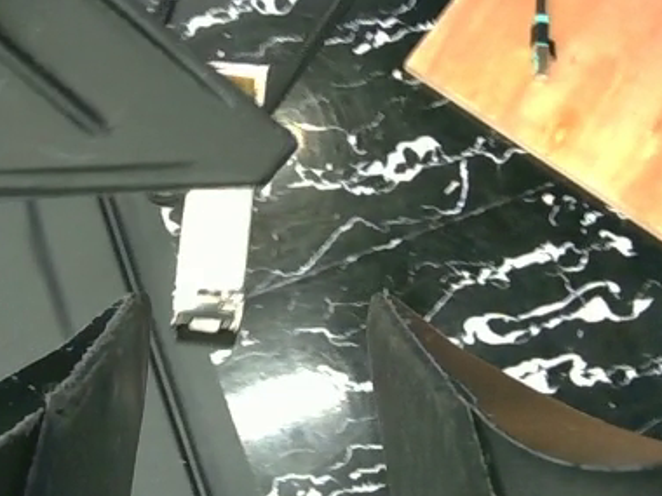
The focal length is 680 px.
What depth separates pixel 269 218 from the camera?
491mm

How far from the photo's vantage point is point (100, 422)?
102 mm

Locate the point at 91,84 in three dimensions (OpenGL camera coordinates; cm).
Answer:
(-4.6, 3.2, -12.8)

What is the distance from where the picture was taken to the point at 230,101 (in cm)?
13.1

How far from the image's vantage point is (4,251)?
498 mm

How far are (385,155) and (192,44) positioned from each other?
0.171 metres

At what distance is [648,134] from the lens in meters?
0.470

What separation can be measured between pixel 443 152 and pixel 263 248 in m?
0.144

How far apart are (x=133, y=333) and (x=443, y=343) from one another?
2.23 inches

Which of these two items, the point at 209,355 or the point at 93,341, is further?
the point at 209,355

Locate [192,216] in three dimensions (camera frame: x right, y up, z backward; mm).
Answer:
(-28, 6, -136)

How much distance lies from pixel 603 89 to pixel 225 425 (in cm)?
34.7

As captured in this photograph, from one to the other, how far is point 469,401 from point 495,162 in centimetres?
41.5

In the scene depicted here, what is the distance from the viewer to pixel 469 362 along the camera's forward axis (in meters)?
0.107

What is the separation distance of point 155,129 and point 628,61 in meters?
0.430

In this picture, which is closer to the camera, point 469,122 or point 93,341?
point 93,341

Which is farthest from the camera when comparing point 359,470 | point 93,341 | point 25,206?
point 25,206

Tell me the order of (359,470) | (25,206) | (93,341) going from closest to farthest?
1. (93,341)
2. (359,470)
3. (25,206)

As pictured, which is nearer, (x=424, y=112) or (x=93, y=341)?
(x=93, y=341)

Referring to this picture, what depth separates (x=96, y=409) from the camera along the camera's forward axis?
100mm

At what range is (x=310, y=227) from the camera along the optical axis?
489 millimetres

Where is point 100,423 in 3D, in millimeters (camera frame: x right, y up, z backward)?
(-35, -27, -102)

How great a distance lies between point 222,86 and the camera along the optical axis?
130mm
